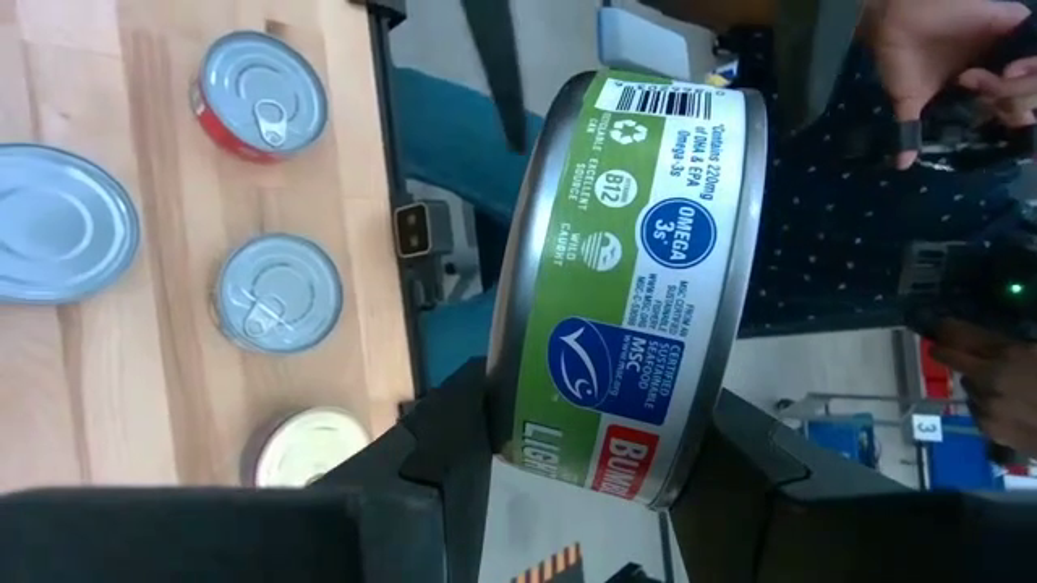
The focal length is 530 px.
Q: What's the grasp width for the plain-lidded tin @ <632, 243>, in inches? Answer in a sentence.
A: The true width of the plain-lidded tin @ <632, 243> is 1.4 inches.
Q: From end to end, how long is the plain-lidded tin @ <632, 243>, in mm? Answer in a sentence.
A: At its longest, the plain-lidded tin @ <632, 243> measures roughly 73 millimetres.
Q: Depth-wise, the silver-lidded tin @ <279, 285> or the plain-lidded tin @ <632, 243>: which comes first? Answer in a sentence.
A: Of the two, the silver-lidded tin @ <279, 285> and the plain-lidded tin @ <632, 243>, the one nearest the camera is the plain-lidded tin.
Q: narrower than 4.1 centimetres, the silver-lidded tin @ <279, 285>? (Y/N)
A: N
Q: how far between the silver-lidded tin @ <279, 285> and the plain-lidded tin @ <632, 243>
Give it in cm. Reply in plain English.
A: Straight-line distance, the silver-lidded tin @ <279, 285> to the plain-lidded tin @ <632, 243>: 34.0 centimetres.
